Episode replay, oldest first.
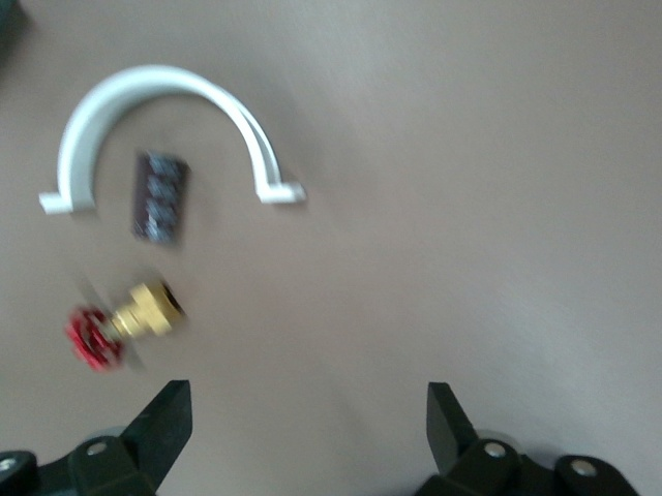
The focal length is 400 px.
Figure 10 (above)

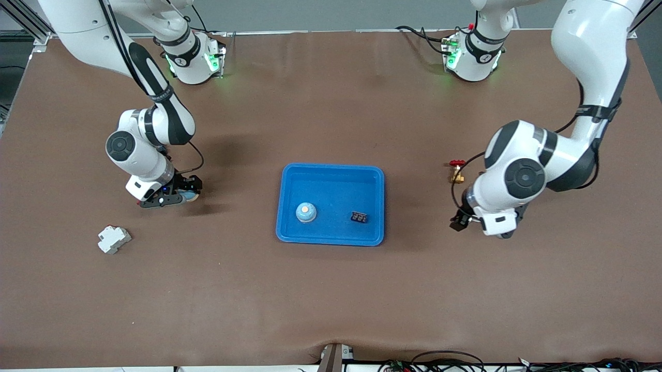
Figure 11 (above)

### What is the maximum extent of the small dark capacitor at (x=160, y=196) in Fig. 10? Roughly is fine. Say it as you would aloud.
Six centimetres

